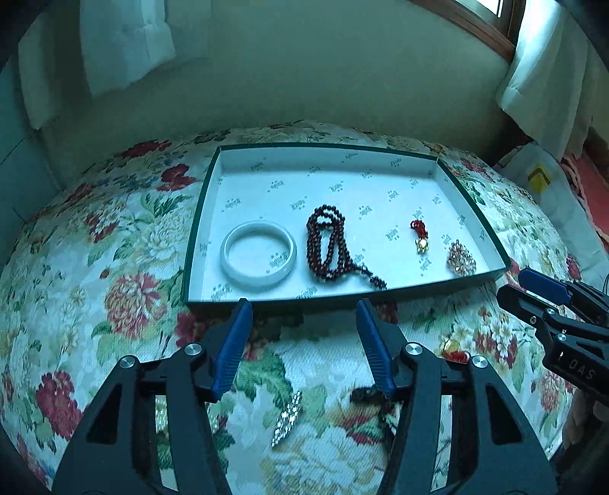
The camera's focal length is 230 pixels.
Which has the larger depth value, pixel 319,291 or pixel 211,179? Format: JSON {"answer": "pixel 211,179"}
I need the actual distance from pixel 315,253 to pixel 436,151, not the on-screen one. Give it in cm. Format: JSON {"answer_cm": 45.9}
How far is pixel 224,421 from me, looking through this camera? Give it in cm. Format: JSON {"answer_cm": 12.5}
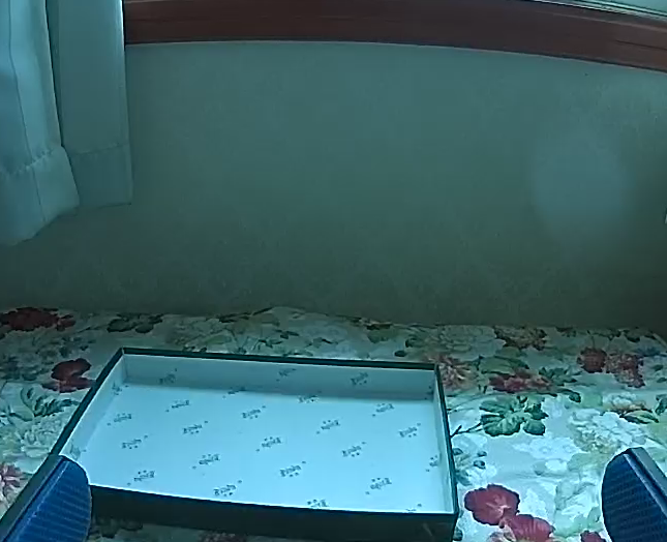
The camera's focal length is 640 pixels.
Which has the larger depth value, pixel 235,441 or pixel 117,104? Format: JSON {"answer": "pixel 117,104"}
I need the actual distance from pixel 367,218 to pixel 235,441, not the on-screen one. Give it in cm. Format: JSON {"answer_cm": 37.9}
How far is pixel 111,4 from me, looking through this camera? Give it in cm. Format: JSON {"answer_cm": 66.0}
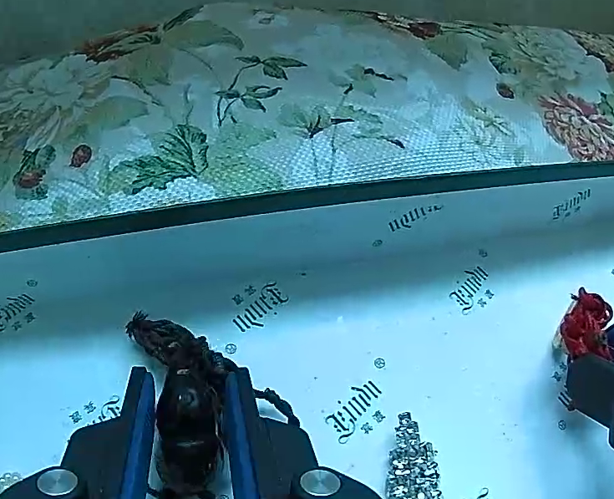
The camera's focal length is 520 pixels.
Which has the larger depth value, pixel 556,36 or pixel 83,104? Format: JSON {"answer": "pixel 556,36"}
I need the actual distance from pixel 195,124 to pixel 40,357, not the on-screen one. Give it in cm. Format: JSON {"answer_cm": 11.4}
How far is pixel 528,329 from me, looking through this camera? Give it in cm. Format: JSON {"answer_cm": 16.4}
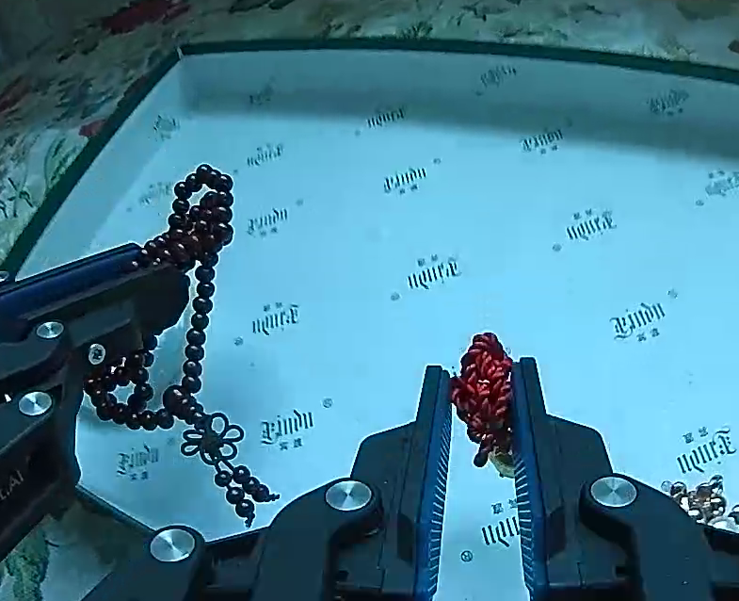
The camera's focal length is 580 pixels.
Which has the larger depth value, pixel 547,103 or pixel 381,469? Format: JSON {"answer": "pixel 547,103"}
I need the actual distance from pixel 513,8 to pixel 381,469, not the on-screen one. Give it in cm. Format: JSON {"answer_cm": 29.3}
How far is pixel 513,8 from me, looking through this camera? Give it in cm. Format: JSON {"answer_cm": 29.4}
